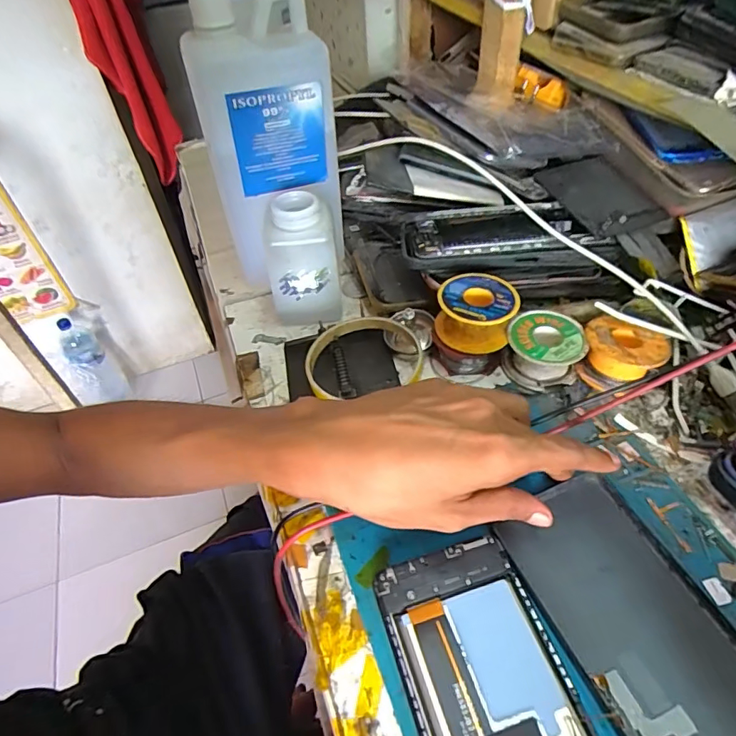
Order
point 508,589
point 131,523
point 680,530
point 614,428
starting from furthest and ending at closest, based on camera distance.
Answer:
point 131,523, point 614,428, point 680,530, point 508,589

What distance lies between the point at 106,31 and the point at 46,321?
0.768m

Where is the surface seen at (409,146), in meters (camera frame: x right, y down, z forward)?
(0.035, -0.187, 0.415)

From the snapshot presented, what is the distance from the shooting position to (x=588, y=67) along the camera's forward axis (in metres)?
0.370

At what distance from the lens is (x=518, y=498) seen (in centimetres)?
25.5

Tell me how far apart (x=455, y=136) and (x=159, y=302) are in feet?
4.177

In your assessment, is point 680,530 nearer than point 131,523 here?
Yes

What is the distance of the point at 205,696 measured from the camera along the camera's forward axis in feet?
1.471

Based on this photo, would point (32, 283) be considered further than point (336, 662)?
Yes

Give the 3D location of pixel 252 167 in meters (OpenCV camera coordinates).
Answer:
(-0.088, -0.153, 0.376)

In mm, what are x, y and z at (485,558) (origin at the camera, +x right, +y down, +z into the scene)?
(63, 102, 263)

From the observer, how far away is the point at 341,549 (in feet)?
0.914

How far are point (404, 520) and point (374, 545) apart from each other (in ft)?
0.173

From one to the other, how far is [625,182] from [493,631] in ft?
1.139

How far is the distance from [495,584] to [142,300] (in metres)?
1.460

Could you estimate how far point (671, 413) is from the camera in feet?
1.084

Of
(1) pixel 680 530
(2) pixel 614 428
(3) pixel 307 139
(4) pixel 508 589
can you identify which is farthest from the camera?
(3) pixel 307 139

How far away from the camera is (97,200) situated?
1260 millimetres

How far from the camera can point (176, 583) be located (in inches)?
21.37

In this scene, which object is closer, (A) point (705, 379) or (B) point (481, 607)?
(B) point (481, 607)

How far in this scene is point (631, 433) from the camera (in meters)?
0.319

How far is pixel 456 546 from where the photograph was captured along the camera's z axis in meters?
0.268

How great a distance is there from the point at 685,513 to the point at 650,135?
26.6 centimetres
